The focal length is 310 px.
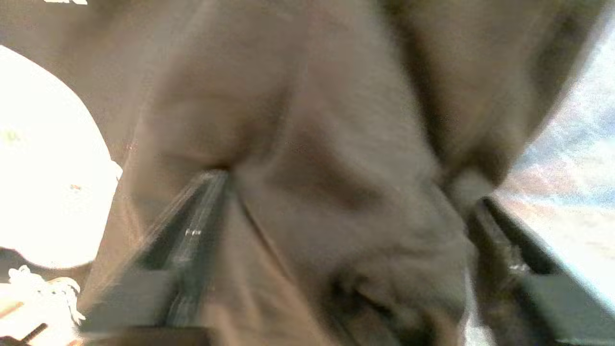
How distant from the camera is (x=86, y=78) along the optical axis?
0.114 meters

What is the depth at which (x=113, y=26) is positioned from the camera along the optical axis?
4.21 inches

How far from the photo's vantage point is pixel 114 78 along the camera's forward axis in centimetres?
11.2

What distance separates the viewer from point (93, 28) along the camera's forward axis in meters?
0.108

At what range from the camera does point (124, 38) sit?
0.354 feet
